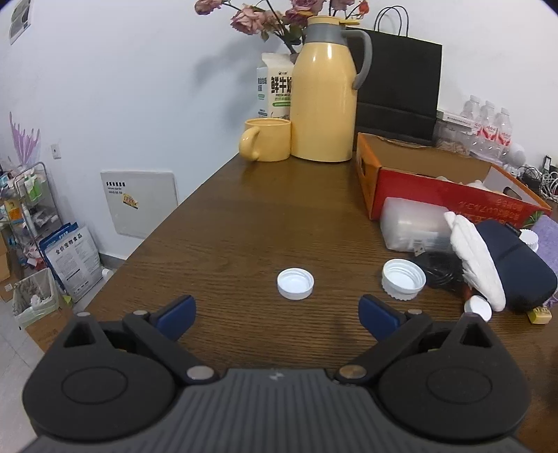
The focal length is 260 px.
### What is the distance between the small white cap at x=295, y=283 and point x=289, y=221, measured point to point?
About 0.117 m.

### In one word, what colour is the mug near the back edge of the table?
Yellow

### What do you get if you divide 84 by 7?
It's 12

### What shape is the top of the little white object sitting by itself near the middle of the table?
Its top is round.

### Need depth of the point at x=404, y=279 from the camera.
About 0.205 m.

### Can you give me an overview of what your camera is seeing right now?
A dark brown wooden table holds several small white round items, a yellow jug, a yellow mug and a red-sided box, with other clutter on the right. Flowers and a black bag are towards the back, and there are clear bottles behind the red-sided box. Your black gripper fingers are at the bottom, and a white wall and a rack of items are off to the left.

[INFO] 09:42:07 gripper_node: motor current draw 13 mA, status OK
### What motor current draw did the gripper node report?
The gripper node reported a motor current draw of 13 mA.

